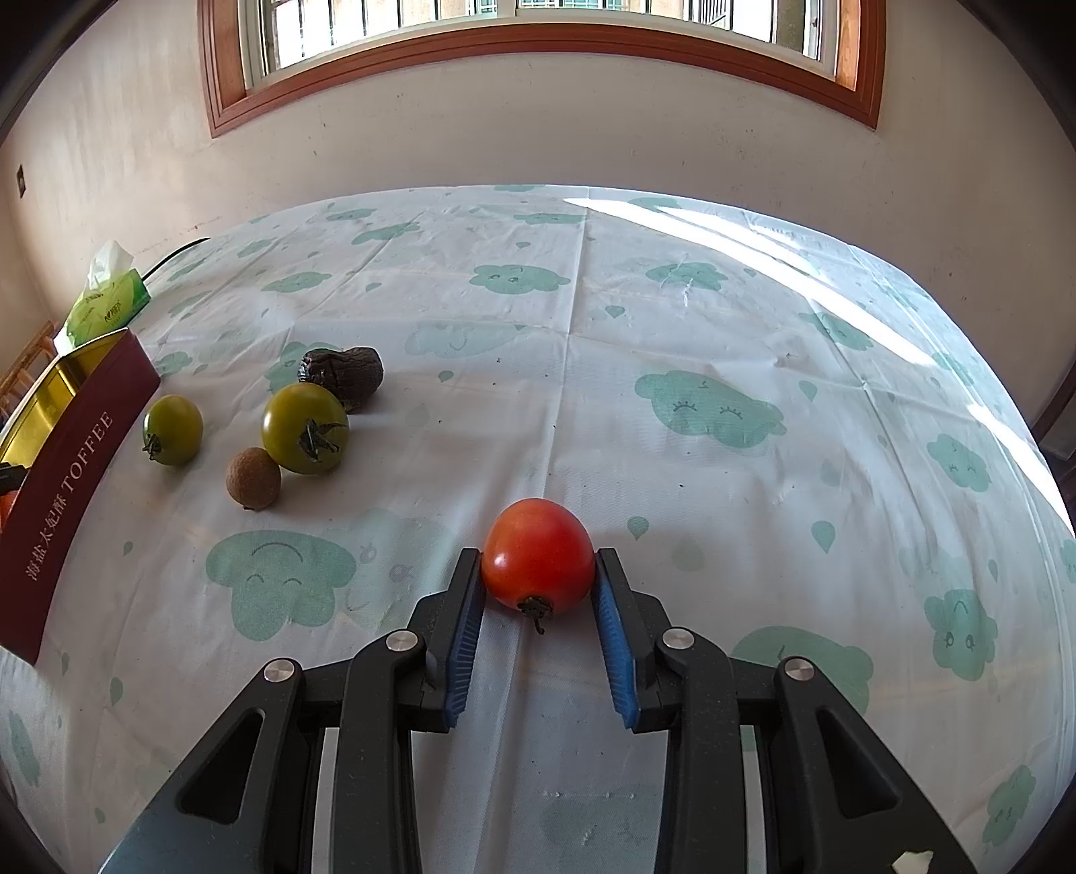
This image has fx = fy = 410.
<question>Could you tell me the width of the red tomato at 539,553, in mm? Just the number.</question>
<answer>32</answer>
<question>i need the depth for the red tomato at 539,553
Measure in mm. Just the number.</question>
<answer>103</answer>
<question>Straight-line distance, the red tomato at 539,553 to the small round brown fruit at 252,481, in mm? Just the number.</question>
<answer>113</answer>
